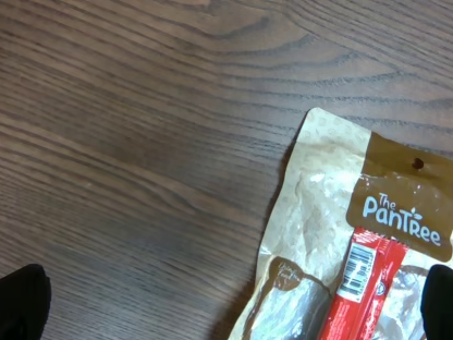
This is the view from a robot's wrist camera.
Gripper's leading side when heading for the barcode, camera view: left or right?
right

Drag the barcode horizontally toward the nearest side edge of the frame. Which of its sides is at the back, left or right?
left

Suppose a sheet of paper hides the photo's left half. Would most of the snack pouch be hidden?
no

